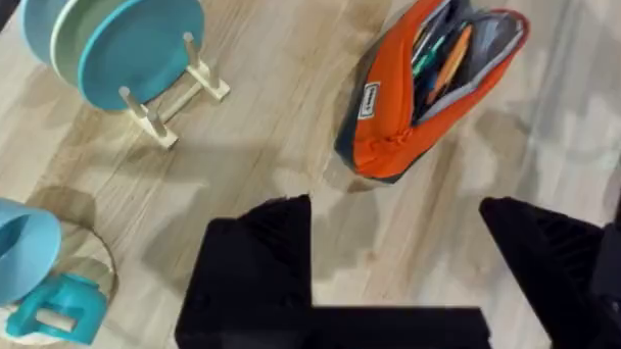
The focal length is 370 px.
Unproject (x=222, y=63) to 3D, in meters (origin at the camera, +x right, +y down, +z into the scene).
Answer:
(-0.088, -0.111, 0.373)

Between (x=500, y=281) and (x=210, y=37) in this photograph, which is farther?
(x=500, y=281)

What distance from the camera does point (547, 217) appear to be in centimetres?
18.4

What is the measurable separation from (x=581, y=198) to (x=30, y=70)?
61.7 cm

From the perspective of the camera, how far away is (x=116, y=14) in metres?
0.237

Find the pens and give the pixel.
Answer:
(432, 57)

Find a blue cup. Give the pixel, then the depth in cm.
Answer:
(25, 259), 22.7 cm

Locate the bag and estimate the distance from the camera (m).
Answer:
[391, 102], 0.323 m

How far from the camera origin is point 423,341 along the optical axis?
0.091 meters

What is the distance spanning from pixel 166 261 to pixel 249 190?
0.327 feet

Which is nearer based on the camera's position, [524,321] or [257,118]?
[257,118]

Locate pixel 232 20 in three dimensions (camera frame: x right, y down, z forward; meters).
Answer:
(-0.079, -0.156, 0.380)

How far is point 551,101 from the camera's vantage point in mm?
470

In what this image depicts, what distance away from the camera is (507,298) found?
425 mm

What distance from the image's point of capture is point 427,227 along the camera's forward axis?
0.410 m

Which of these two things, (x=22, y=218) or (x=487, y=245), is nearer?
(x=22, y=218)

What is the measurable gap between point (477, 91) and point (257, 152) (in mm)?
216

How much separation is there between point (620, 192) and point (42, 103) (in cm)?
66.5

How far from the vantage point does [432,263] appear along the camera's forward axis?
0.406 m

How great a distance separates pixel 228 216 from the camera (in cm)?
36.1
